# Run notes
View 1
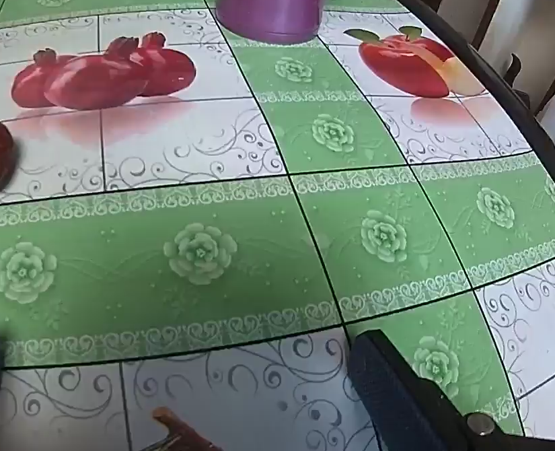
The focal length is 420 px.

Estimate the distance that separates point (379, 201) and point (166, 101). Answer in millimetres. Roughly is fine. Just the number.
98
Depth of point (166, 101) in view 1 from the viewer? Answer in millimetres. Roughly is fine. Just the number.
169
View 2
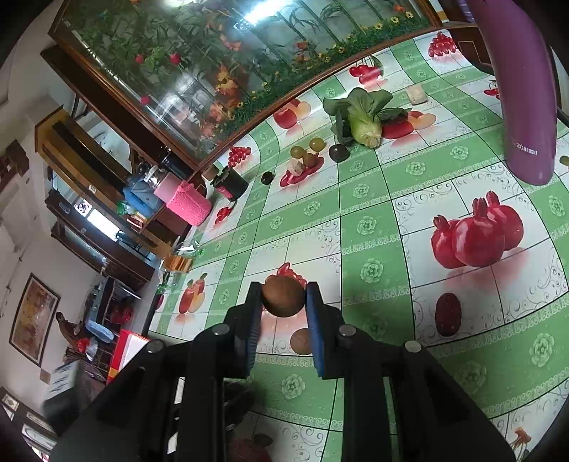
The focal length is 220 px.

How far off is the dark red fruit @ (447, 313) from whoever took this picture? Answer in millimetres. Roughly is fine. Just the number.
99
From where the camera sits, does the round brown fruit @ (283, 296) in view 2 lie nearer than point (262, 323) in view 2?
yes
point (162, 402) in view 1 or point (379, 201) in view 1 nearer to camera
point (162, 402) in view 1
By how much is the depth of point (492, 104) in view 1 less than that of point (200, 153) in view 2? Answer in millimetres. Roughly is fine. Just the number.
1171
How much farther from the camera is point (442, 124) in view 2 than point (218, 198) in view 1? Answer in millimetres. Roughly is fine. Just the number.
56
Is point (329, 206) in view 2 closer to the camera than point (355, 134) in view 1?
no
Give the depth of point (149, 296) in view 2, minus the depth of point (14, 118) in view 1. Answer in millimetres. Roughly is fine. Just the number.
2732
